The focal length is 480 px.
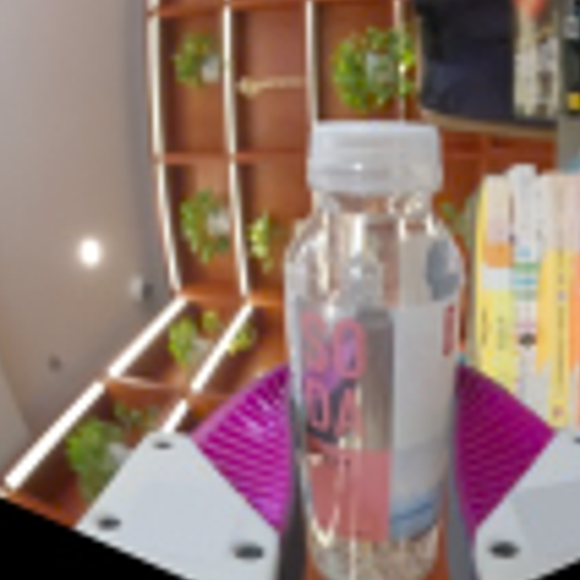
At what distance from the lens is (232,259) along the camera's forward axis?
285.4 cm

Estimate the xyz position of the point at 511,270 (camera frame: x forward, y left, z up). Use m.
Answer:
(0.368, -0.182, 0.010)

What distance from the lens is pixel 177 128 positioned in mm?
2589

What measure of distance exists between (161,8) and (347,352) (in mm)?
2704

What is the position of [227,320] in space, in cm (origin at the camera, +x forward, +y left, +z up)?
(273.7, 36.2, -18.2)

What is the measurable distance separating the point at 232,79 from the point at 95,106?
743mm

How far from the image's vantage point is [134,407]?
1.99 metres

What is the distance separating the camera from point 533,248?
0.34 m

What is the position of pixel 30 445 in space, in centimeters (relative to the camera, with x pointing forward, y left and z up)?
(187.1, 121.1, -79.6)

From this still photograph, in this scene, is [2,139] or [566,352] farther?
[2,139]

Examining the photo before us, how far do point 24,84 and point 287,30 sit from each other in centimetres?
136.2

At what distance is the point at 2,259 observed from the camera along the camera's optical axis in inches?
70.12

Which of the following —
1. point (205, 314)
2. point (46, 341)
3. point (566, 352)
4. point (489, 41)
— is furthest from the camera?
point (205, 314)

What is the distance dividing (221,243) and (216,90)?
87.1 cm

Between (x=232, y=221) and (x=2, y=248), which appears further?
(x=232, y=221)

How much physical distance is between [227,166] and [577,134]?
234.9 centimetres

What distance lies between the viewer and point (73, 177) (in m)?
2.14

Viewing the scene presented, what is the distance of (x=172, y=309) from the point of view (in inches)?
110.77

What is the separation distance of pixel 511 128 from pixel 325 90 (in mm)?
1561

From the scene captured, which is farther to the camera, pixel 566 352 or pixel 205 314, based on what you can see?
pixel 205 314

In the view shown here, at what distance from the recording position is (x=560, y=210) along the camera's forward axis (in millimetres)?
318

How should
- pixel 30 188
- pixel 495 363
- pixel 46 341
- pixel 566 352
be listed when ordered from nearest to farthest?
pixel 566 352
pixel 495 363
pixel 30 188
pixel 46 341

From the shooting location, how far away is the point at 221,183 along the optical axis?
264.6 cm
